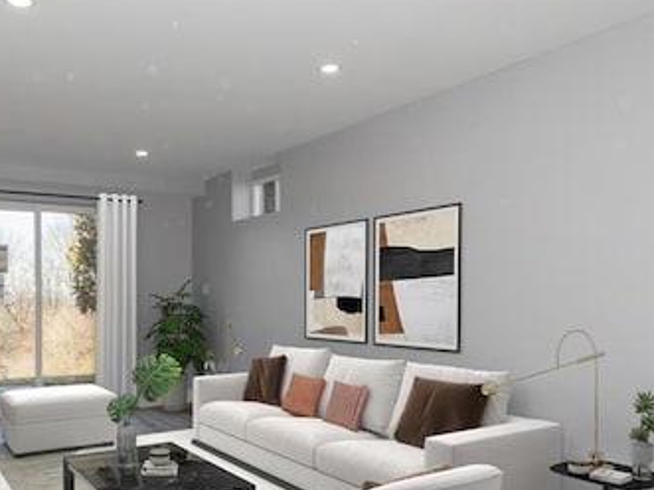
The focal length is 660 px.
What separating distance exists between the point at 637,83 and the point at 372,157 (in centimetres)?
200

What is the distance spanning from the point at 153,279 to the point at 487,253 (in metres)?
4.48

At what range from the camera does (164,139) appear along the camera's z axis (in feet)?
18.9

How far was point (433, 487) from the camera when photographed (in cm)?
170

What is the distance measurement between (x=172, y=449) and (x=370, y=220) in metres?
2.37

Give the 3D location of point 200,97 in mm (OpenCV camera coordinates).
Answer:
(-888, -1012, 4599)

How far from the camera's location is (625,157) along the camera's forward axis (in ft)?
12.1

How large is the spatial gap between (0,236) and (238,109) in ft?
11.1

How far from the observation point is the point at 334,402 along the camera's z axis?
14.9ft

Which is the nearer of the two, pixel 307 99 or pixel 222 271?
pixel 307 99

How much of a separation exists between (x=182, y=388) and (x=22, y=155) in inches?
123

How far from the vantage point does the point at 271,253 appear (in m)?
6.40

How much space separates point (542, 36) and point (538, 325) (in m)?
1.58

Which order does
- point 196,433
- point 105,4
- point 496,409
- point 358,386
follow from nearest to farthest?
point 105,4, point 496,409, point 358,386, point 196,433

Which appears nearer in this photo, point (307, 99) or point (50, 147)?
point (307, 99)

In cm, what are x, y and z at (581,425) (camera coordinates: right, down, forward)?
(135, 99, 375)

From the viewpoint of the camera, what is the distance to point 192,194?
7766 millimetres

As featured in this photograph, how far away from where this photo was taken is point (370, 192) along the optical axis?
525 centimetres

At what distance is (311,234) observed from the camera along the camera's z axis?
19.1ft

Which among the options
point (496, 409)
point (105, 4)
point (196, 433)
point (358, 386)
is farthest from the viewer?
point (196, 433)

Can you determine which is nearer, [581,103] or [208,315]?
[581,103]

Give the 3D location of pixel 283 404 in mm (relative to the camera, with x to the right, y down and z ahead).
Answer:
(-339, 1210, 4959)

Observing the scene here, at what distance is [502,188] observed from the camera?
4293 mm
